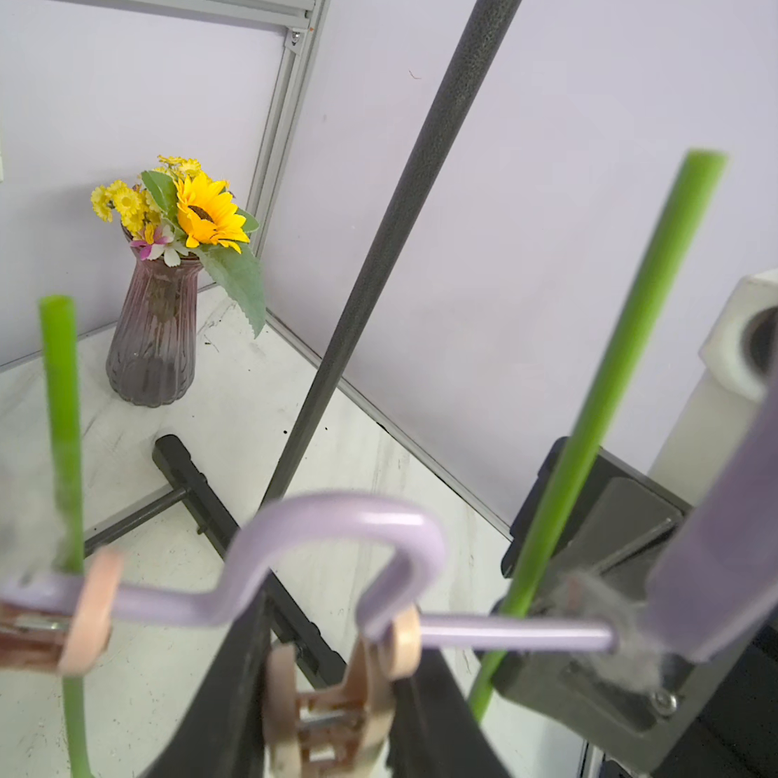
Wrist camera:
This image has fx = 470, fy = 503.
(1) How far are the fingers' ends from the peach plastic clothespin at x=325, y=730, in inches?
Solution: The gap is 0.7 inches.
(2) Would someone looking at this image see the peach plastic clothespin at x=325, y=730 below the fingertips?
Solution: Yes.
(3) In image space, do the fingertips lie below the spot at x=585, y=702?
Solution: No.
